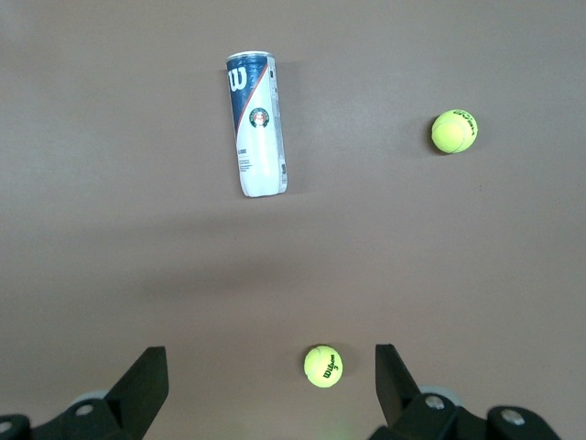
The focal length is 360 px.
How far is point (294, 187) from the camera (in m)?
0.60
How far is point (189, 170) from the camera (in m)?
0.60
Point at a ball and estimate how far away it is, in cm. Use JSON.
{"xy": [454, 128], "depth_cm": 53.5}
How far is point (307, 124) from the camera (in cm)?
58.7
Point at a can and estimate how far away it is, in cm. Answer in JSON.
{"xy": [251, 69], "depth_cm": 50.5}
